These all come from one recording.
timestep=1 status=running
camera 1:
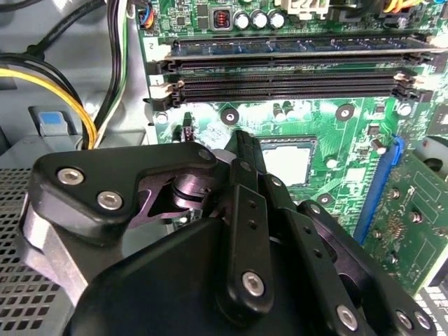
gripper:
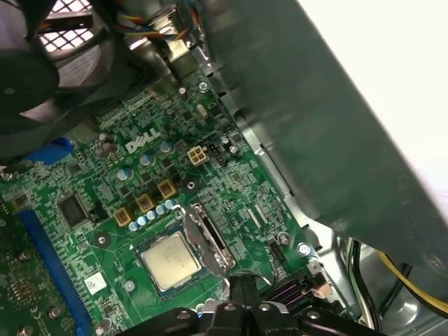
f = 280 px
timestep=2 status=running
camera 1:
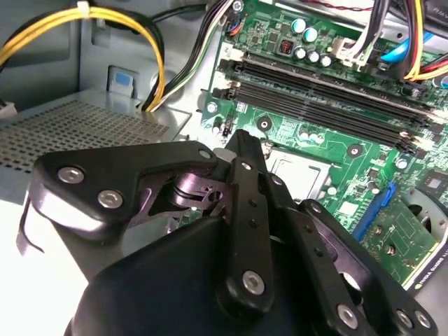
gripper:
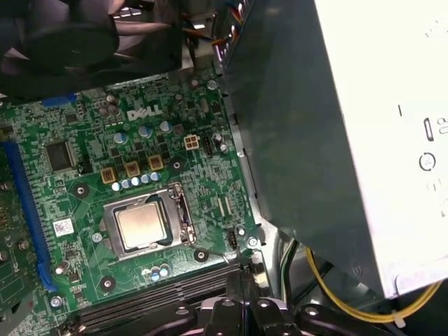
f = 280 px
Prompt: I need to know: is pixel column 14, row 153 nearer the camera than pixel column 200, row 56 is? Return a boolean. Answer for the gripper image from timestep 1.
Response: True

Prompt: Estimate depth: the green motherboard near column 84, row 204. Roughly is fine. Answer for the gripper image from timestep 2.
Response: 21 centimetres

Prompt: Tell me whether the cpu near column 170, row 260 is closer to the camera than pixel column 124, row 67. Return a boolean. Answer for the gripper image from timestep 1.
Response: False

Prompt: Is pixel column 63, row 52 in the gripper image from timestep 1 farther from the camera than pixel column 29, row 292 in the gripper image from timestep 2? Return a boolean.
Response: False

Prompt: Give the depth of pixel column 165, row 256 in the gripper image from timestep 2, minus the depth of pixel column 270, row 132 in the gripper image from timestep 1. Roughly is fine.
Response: 7 centimetres

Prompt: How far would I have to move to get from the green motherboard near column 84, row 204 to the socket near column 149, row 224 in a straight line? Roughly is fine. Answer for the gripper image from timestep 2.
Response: 5 centimetres

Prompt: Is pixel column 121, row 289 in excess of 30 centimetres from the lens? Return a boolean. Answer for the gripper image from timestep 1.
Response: False

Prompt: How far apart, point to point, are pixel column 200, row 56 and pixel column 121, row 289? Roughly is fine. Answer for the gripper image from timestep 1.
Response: 18 centimetres

